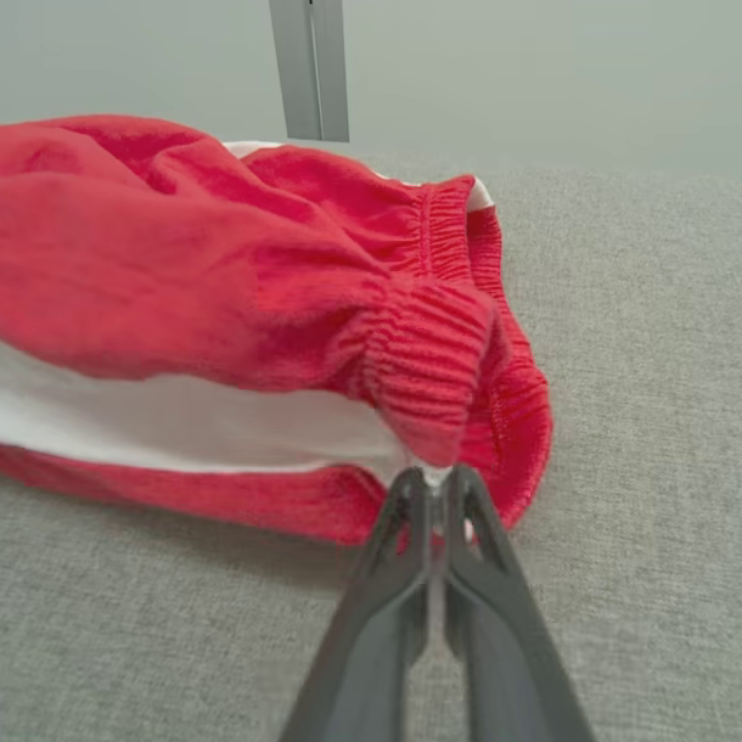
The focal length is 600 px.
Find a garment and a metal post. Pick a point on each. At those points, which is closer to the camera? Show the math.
Garment: at (61, 269), depth ≈ 12.1 cm
Metal post: at (308, 67), depth ≈ 61.4 cm
Depths: 12.1 < 61.4
Closer: garment
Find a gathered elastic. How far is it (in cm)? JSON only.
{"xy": [425, 354], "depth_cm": 10.3}
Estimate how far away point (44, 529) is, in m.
0.153
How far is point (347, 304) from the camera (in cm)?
10.4
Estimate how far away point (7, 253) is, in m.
0.124
